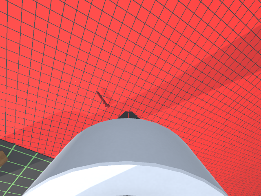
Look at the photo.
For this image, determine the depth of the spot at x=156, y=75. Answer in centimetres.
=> 15.6 centimetres
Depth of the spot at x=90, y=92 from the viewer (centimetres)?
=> 15.7 centimetres
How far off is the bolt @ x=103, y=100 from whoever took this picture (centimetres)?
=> 15.9 centimetres
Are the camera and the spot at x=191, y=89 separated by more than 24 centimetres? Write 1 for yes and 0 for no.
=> 0
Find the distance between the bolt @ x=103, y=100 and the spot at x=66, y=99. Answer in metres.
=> 0.058 metres
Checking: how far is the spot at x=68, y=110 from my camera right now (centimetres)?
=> 16.6 centimetres
